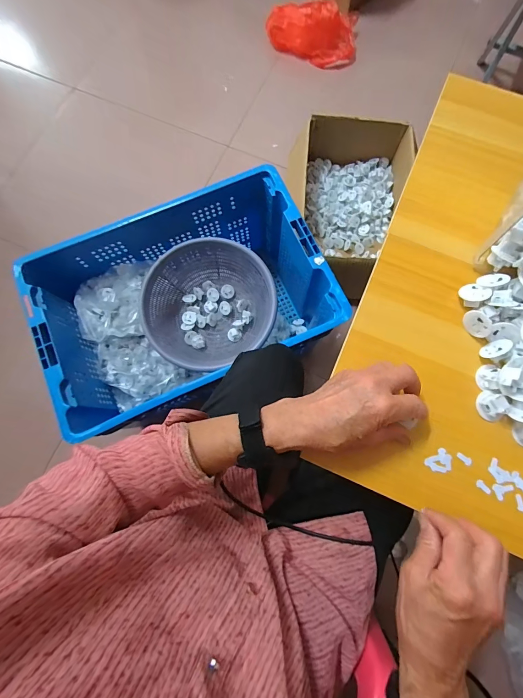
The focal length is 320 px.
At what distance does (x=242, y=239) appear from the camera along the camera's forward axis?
2.956 feet

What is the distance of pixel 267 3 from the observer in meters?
1.250

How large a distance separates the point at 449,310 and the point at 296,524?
0.352 m

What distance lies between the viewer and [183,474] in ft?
0.995

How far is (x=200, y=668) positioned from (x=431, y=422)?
304mm

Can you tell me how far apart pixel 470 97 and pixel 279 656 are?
71.9 centimetres

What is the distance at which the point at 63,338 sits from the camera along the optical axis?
692 millimetres

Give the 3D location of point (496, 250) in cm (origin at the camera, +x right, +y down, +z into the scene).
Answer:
(27.6, -11.6, 36.7)

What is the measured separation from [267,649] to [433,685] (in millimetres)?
140

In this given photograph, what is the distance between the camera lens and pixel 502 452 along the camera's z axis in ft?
1.136

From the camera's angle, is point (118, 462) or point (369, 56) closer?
point (118, 462)

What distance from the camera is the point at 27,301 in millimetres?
650

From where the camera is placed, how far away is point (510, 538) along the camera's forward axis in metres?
0.331

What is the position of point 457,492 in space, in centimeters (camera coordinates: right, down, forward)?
(21.1, 15.3, 34.2)

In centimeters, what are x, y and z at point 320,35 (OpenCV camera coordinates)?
(21.0, -110.8, 111.5)

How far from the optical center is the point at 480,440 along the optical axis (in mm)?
348

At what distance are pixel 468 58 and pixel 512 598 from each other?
1.787 m

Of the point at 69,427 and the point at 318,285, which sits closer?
the point at 69,427

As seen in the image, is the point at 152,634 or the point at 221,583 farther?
the point at 221,583

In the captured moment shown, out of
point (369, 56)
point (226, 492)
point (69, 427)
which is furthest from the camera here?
point (369, 56)

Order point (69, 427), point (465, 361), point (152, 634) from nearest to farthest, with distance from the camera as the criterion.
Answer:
point (152, 634) < point (465, 361) < point (69, 427)

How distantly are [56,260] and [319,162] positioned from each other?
82.7 cm

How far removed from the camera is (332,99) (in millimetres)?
1168
